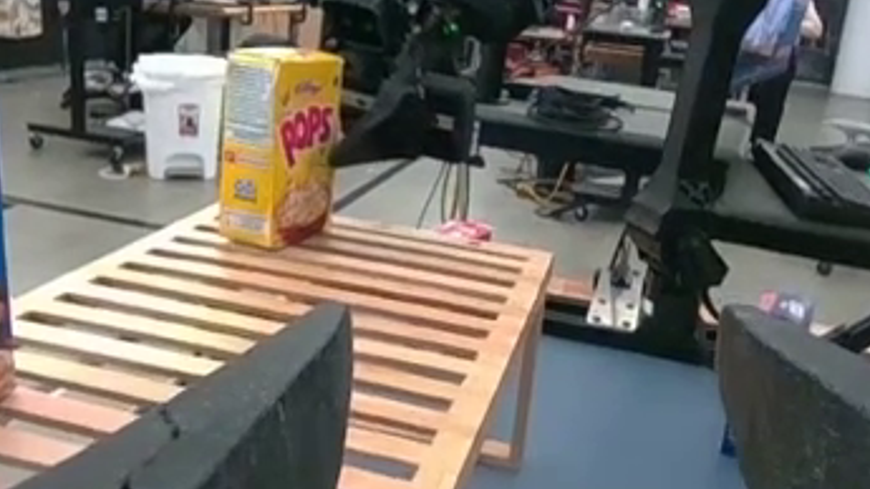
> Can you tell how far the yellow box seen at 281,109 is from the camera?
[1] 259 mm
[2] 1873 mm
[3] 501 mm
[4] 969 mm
3
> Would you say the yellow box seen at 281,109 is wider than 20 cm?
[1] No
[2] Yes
1
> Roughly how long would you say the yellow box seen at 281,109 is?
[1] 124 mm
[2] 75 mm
1
